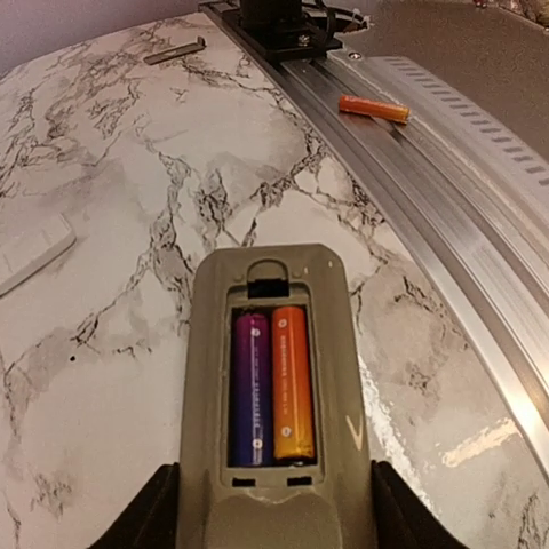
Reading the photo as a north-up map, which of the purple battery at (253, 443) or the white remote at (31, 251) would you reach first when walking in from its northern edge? the white remote
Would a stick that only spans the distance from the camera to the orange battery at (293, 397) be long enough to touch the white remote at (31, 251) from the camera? no
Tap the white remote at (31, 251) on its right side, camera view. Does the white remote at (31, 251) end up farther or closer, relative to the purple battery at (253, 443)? farther
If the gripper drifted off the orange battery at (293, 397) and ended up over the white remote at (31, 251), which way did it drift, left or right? left
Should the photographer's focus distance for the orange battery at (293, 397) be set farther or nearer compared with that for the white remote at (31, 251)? nearer
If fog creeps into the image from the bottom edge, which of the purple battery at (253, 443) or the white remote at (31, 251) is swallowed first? the purple battery
